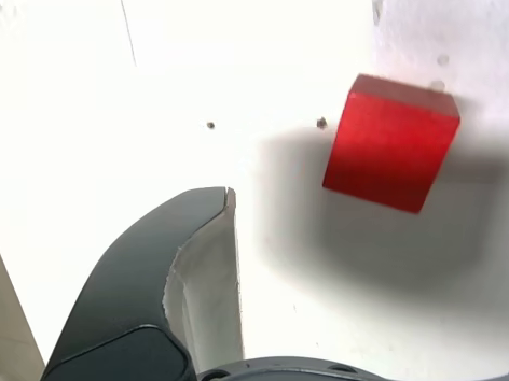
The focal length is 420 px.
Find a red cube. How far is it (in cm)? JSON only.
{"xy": [390, 142], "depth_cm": 15.8}
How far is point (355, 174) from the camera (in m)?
0.169
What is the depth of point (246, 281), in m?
0.265
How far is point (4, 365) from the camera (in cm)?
194.5
